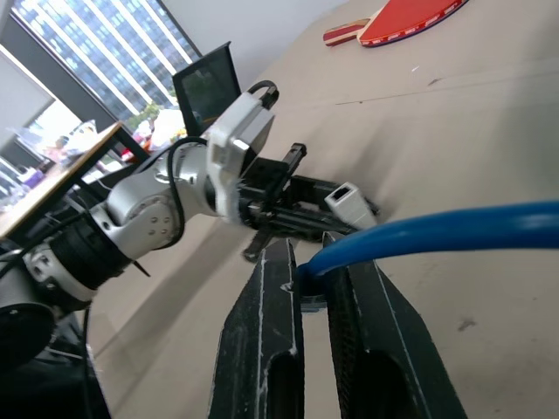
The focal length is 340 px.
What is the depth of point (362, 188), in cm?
27.3
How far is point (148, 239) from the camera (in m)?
0.306
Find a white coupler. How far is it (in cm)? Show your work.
Pixel: (347, 197)
Edges: (339, 219), (365, 199)
Apparent size = sqrt((365 - 339)**2 + (219 - 199)**2) = 33 px
Real size ~ 2.2 cm
Depth = focal length * real size / apparent size = 340 * 2.2 / 33 = 22.7 cm
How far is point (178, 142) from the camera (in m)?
0.304
